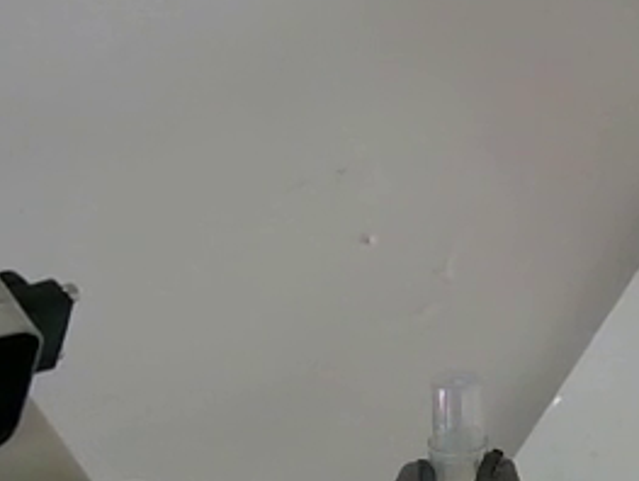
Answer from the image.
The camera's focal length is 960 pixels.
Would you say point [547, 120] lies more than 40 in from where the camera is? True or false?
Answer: False
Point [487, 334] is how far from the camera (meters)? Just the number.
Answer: 0.70
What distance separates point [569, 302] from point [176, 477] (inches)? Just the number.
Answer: 12
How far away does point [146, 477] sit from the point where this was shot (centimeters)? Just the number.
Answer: 71
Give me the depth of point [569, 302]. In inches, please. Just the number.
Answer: 27
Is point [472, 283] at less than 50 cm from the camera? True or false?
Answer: False
